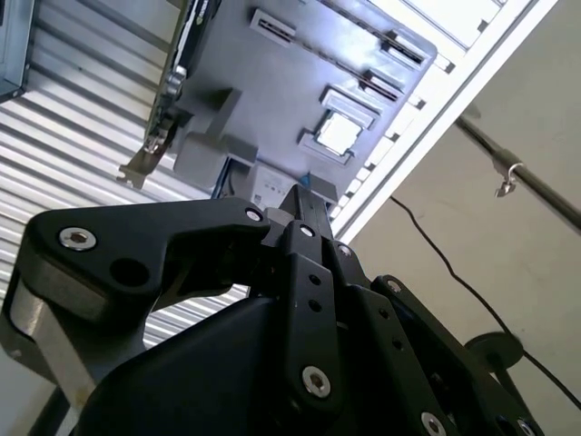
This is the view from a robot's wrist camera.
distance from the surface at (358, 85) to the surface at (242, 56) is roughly 11 cm
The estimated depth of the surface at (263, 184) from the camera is 34 cm.
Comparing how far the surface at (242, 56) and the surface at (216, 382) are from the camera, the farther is the surface at (242, 56).
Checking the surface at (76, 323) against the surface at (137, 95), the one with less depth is the surface at (76, 323).
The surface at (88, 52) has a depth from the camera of 33 cm.
